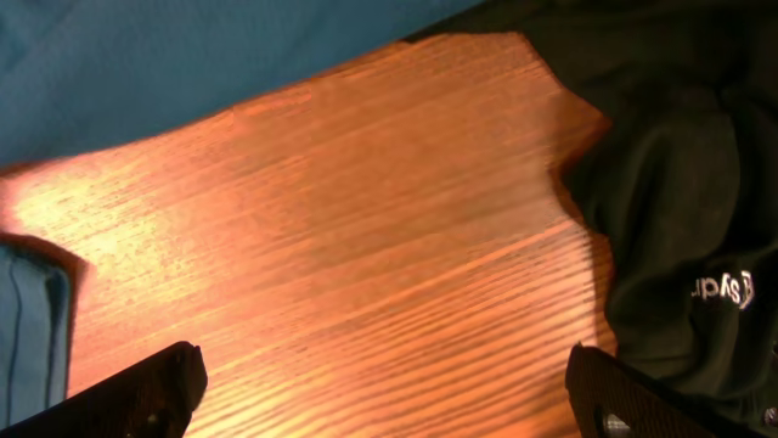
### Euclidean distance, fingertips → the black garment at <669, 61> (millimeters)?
Approximately 222 mm.

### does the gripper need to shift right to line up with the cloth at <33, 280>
No.

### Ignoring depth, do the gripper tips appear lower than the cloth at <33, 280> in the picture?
Yes.

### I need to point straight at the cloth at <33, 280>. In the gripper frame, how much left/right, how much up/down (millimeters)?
196 mm left; 50 mm down.

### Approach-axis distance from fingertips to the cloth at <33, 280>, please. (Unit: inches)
Approximately 4.3 in.

